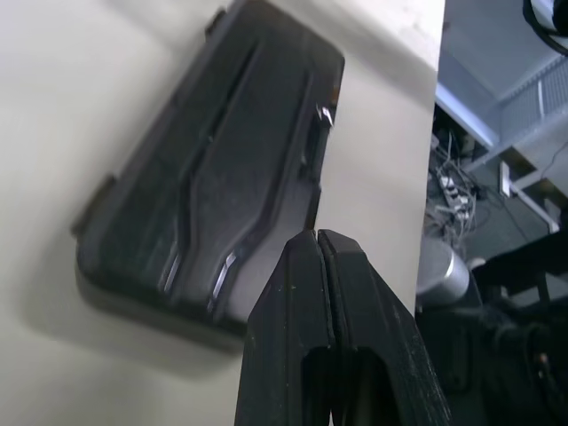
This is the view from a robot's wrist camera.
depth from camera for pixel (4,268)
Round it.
Approx. 5 in
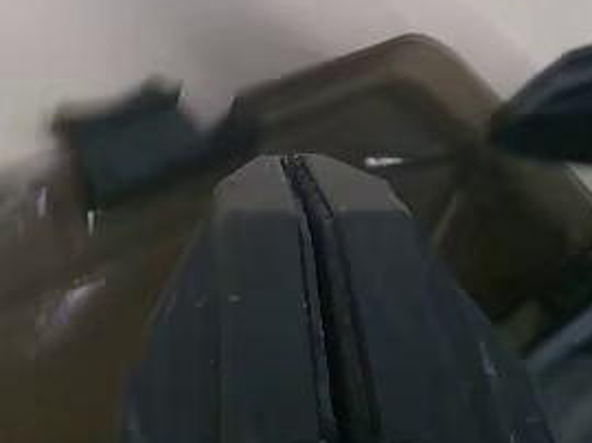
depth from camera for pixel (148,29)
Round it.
Approx. 9 in
